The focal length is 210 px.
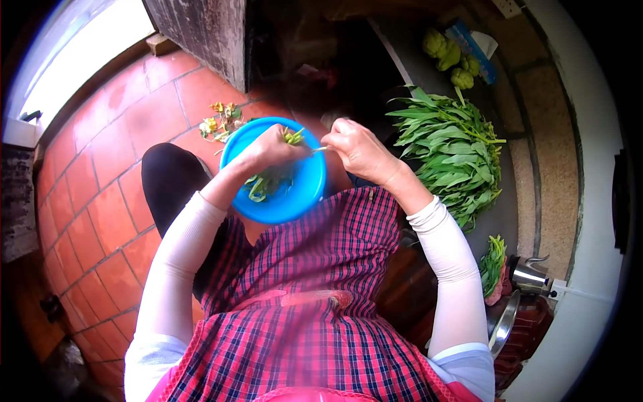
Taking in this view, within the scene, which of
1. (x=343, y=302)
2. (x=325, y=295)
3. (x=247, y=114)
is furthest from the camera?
(x=247, y=114)

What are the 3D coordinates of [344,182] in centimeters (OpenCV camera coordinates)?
(10.7, -6.3, 71.8)

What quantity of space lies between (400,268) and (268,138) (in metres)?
0.99

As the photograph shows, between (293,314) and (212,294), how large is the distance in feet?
0.62

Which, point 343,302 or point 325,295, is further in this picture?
point 325,295

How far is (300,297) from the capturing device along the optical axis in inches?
12.83

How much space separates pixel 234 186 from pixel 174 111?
1.996 ft

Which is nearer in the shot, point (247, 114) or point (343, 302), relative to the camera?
point (343, 302)

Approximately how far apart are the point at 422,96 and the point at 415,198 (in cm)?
21.3

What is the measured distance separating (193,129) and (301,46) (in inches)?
19.65

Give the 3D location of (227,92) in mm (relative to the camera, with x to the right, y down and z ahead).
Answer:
(-338, -428, 681)

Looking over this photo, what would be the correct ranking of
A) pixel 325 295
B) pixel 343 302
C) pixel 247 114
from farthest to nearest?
pixel 247 114
pixel 325 295
pixel 343 302

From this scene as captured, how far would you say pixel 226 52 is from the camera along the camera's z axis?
1.422ft

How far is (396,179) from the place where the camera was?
0.27 metres

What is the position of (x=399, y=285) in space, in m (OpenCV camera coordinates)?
(0.444, 0.439, 0.939)

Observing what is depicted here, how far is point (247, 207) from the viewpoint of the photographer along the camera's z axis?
543 mm

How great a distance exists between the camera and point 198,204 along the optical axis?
0.26 m

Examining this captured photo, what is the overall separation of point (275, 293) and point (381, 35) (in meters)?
0.55

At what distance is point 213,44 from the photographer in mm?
416

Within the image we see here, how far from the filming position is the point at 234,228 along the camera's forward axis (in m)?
0.39

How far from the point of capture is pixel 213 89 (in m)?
0.66

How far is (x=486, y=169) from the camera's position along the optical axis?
272 mm
